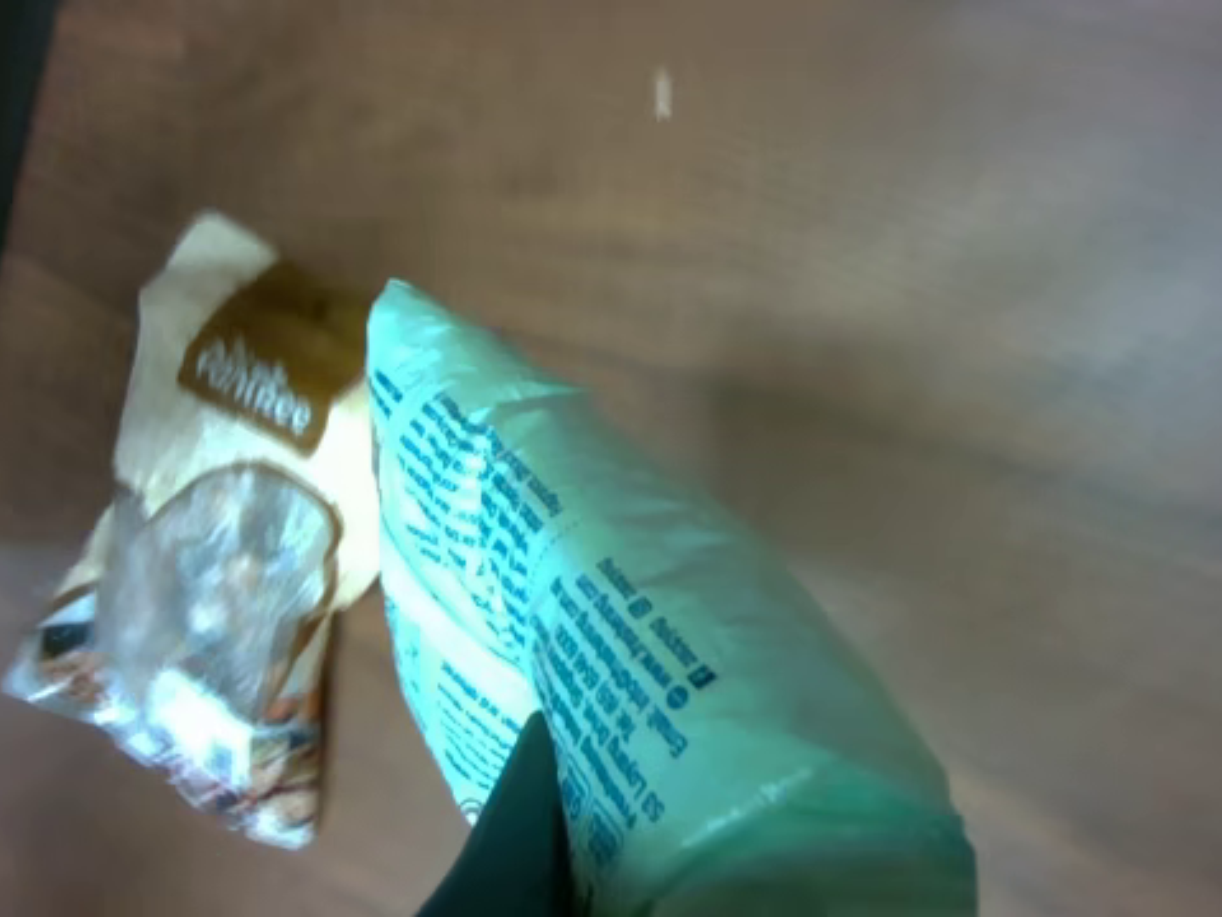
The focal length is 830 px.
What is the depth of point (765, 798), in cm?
6.4
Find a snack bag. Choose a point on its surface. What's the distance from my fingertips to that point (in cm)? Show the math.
Where the fingertips would meet: at (655, 758), depth ≈ 9.5 cm
Snack bag: at (174, 653), depth ≈ 32.0 cm
Ahead = object depth - fingertip depth = 32.0 - 9.5 = 22.5 cm
Right of the fingertips ≈ -18.8 cm
Down from the fingertips ≈ 4.3 cm
Total distance = √(ahead² + right² + down²) = √(22.5² + (-18.8)² + 4.3²) = 29.6 cm
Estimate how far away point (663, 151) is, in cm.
26.5
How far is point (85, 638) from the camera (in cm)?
34.3
